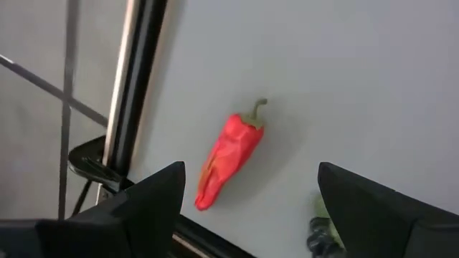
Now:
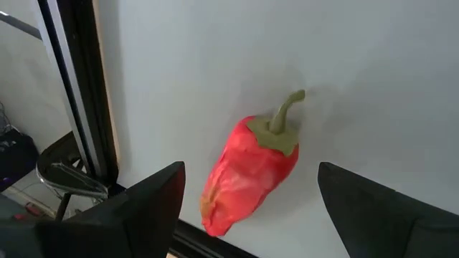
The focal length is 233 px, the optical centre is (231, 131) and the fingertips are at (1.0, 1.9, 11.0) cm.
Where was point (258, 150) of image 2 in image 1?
[242, 125]
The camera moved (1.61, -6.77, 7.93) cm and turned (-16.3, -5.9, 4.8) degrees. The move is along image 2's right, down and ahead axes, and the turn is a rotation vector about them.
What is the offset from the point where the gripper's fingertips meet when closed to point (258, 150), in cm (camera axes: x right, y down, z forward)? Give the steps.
In image 1: (242, 125)
Lens distortion: small
Corrected for the turn = (242, 125) rotated by (16.3, 5.9, -4.8) degrees = (264, 54)
Parallax in y = 54 - 150 = -96 px
Pixels from centre = 54 - 131 = -77 px
Depth = (focal length × move down - pixels from centre × move ahead) / parallax = (233 × (-6.77) - (-77) × 7.93) / (-96) = (-1577.41 - (-610.61)) / (-96) = -966.8 / (-96) = 10.1 cm
Right of the camera = (x - centre x) × depth / focal length = (258 - 231) × 10.1 / 233 = 1.2 cm
Down from the camera = (y - centre y) × depth / focal length = (150 - 131) × 10.1 / 233 = 0.8 cm
Offset = (right, down, depth) - fingertips = (1.2, 0.8, 10.1) - (1.0, 1.9, 11.0) = (0.2, -1.1, -0.9) cm
Between the fingers? maybe
